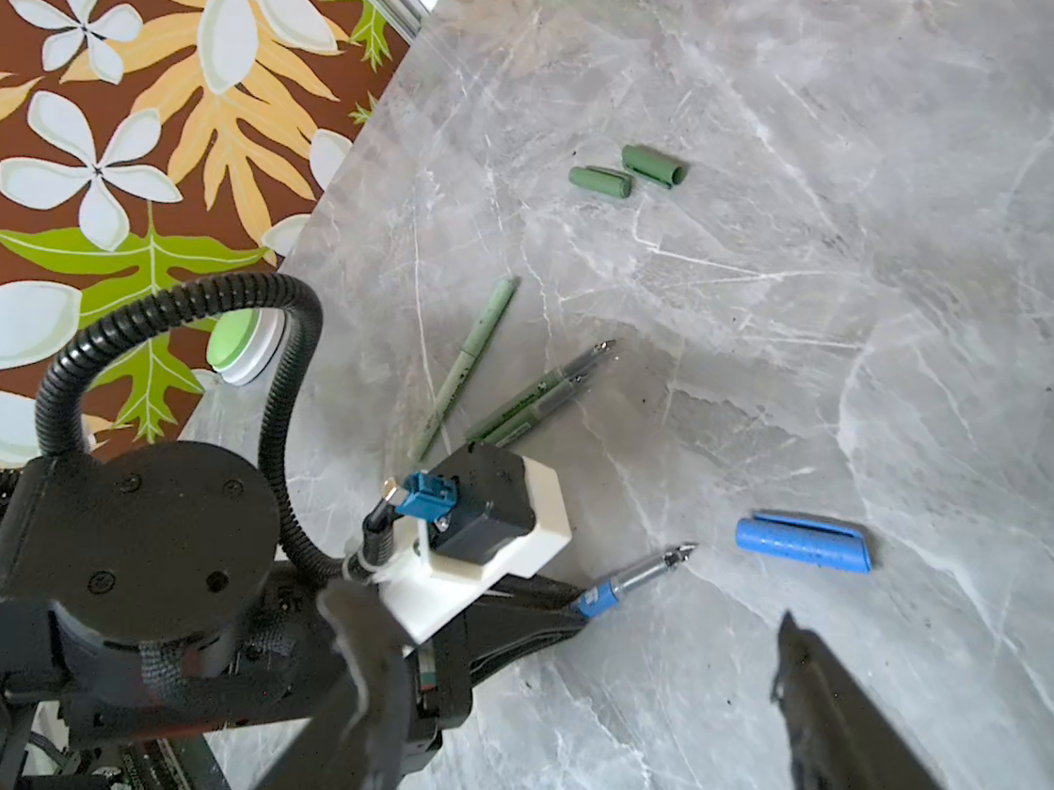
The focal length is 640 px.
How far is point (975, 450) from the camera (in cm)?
26.7
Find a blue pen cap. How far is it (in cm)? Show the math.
Position in the image: (779, 534)
Endpoints: (736, 525), (867, 552)
Span in the image = √((867 − 736)² + (552 − 525)²) = 134 px
True span ≈ 5.6 cm
Depth = focal length × true span / span in the image = 640 × 5.6 / 134 = 26.7 cm
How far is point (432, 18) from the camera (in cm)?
79.6
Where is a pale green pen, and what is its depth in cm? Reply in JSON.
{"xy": [509, 283], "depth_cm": 47.3}
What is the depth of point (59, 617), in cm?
17.2
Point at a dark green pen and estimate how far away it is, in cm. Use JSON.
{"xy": [584, 362], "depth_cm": 40.1}
